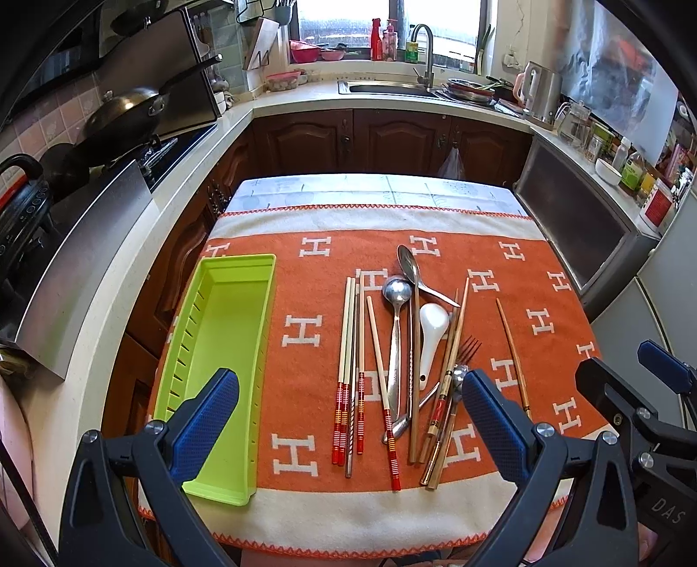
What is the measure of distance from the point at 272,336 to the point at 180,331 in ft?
0.39

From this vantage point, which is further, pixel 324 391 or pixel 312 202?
pixel 312 202

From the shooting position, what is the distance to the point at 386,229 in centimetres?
43.8

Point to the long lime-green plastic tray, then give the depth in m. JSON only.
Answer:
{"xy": [226, 331], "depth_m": 0.323}

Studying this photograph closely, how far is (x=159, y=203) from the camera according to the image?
362 millimetres

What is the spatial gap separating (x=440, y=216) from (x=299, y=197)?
0.28 meters

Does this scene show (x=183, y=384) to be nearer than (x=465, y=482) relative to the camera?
No

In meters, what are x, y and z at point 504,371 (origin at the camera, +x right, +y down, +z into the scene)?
(0.198, 0.095, 0.286)

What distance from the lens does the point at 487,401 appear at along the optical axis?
8.4 cm

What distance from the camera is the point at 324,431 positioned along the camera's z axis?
0.836 feet

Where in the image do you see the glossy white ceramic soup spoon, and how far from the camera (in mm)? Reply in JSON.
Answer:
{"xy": [431, 331], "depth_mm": 307}

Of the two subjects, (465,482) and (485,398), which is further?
(465,482)

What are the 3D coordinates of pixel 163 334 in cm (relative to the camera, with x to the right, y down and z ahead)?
(-30.7, 6.4, 37.0)

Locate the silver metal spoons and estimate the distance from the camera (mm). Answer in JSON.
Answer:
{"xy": [396, 292], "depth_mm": 345}

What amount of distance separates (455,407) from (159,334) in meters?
0.44

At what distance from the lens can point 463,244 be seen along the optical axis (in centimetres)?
42.0

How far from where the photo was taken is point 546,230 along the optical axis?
0.79 metres

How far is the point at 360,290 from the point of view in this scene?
0.36 m

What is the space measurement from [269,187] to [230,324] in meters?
0.34

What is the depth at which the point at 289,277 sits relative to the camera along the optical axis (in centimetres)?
37.8
